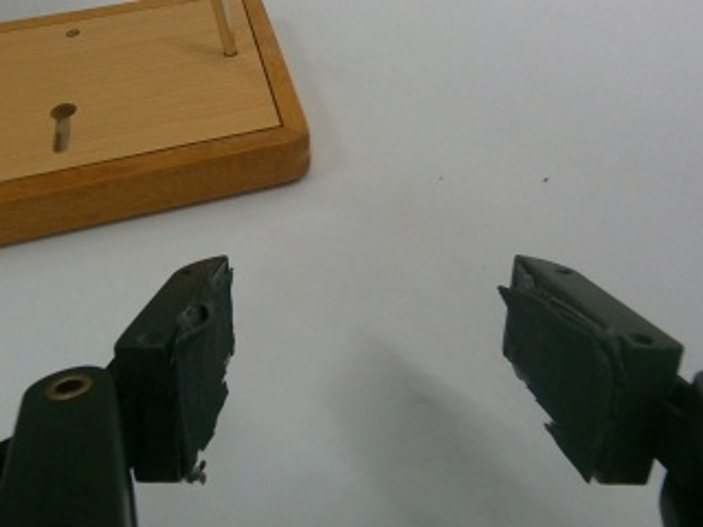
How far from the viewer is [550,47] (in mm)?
234

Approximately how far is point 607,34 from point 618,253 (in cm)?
14.0

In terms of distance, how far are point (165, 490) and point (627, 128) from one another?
21.3 cm

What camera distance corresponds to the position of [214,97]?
0.178m

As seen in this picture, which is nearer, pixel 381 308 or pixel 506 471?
pixel 506 471

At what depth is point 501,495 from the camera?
0.121m

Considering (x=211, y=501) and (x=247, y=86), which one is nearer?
(x=211, y=501)

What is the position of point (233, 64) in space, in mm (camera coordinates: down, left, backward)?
(-80, 48, -190)

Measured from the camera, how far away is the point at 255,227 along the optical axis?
0.169 m

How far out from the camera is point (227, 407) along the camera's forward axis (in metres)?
0.133

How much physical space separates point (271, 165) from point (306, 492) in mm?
107

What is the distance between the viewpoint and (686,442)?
0.065 m

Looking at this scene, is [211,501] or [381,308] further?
[381,308]

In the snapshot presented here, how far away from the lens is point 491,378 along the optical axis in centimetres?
13.8

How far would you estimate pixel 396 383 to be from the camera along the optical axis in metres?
0.137

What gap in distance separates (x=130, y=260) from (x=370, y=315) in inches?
3.33

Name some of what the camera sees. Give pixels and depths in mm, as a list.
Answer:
- thin peg (222, 27): 197 mm

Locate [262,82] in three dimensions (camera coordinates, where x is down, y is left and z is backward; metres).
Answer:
(-0.070, 0.035, -0.184)
